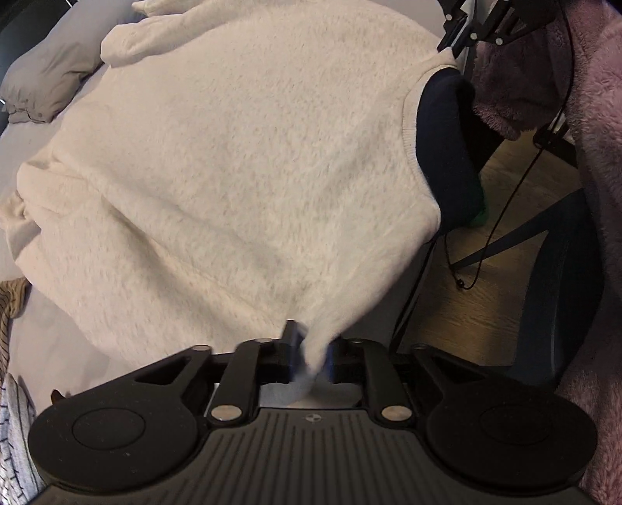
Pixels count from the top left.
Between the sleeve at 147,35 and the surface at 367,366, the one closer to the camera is the surface at 367,366.
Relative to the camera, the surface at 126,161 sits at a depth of 25 cm.
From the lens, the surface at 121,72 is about 36 cm away.
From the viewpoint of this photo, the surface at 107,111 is 31 cm away.
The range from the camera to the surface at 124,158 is 25 cm.
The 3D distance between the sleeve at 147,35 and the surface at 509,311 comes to 110 cm.
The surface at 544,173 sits 79 cm from the camera.
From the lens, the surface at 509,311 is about 71 cm away.
